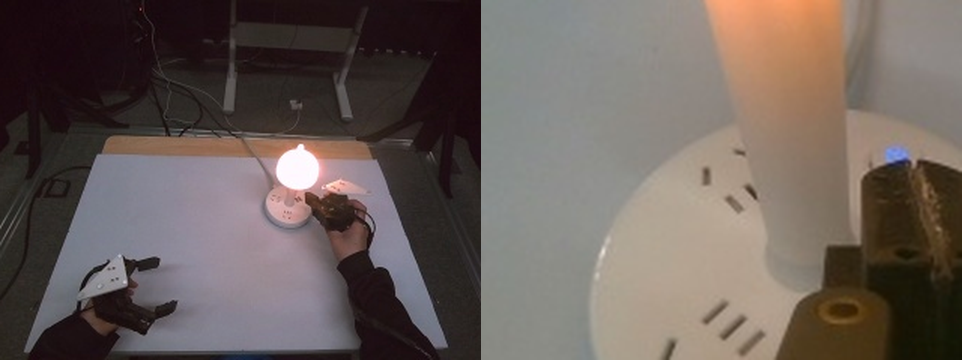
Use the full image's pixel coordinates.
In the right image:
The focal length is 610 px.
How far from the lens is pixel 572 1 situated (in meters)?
0.32

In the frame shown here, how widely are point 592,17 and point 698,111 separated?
0.09m

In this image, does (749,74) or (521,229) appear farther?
(521,229)

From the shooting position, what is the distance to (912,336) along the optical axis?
0.07 m

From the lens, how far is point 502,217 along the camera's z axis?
0.754 ft

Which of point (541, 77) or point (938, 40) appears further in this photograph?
point (541, 77)

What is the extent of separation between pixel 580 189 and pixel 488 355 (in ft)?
0.21

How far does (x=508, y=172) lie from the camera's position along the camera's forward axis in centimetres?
24.5

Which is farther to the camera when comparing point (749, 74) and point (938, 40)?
point (938, 40)

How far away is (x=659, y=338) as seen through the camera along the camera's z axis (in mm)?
152

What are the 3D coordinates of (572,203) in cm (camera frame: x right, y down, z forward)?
(-5.0, 0.8, 22.8)

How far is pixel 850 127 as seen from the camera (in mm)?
189

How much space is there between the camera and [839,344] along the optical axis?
0.06m

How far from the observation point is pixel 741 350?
145mm

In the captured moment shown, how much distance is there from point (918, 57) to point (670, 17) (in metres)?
0.12

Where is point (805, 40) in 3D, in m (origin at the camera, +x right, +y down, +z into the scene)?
(0.014, -0.023, 0.100)

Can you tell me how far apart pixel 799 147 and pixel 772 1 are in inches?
1.32
